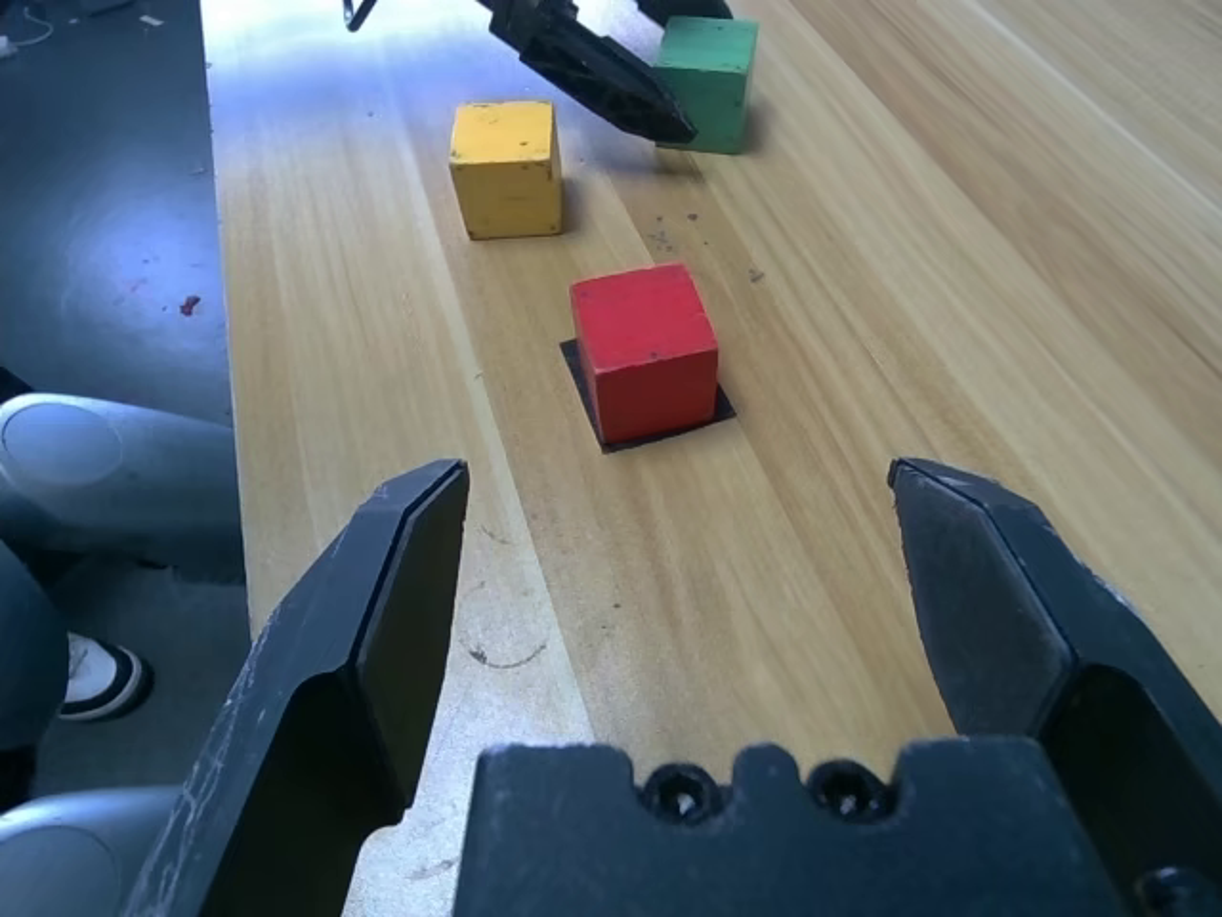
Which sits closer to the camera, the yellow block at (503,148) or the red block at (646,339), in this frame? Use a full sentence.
Weighing the yellow block at (503,148) against the red block at (646,339) for camera distance, the nearer is the red block.
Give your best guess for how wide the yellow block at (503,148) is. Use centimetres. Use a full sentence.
A gripper closing on the yellow block at (503,148) needs an opening of about 4.3 cm.
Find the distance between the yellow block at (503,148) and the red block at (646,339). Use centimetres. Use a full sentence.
The estimated distance from the red block at (646,339) to the yellow block at (503,148) is 11.4 cm.
